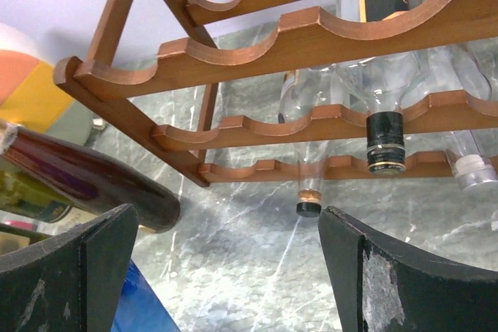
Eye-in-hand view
(1) If I add a logo on one half, which half makes it overlap the likeliest wine bottle at (86, 175), left or right? Return JSON.
Solution: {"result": "left"}
(2) If a hand at the photo's centre reaches for the likeliest wine bottle at (86, 175), does it go left or right? Return JSON.
Solution: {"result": "left"}
(3) Which way would you flick the scalloped rail at (191, 65), left or right from the camera's view, to shrink its gap to the black cap at (308, 208)? Return JSON.
Solution: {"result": "right"}
(4) If a function returns true when its first argument is farther from the camera, does `check(the scalloped rail at (191, 65), the likeliest wine bottle at (86, 175))` return true? Return JSON.
Solution: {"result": "no"}
(5) Suppose the camera were aimed squarely at the black cap at (308, 208). Which way, left or right, should it pan to center the scalloped rail at (191, 65)? Return JSON.
Solution: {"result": "left"}
